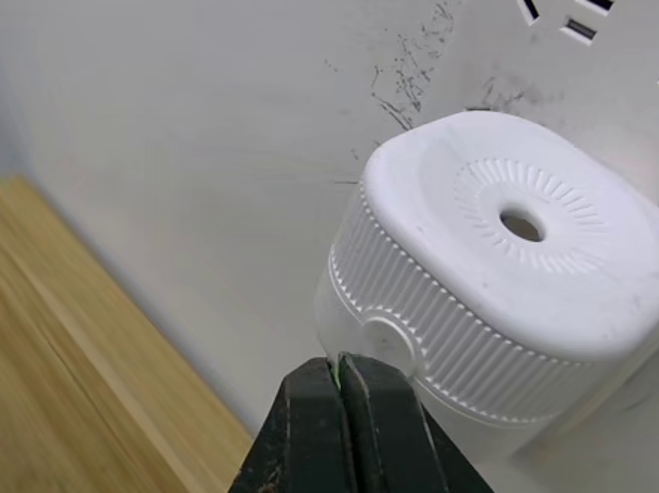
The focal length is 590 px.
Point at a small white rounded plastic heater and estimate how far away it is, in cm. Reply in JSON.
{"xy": [501, 269], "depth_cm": 9.4}
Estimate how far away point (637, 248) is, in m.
0.107
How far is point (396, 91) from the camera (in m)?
0.195
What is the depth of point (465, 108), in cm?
15.1
